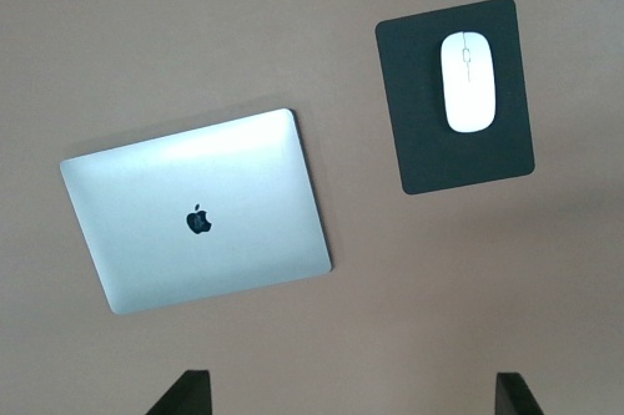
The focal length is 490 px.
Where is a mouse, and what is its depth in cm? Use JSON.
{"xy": [467, 60], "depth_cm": 54.8}
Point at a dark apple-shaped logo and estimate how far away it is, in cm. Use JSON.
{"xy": [197, 221], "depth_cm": 61.3}
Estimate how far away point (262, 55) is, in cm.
57.7
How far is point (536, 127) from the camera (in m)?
0.587
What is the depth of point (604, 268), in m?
0.622
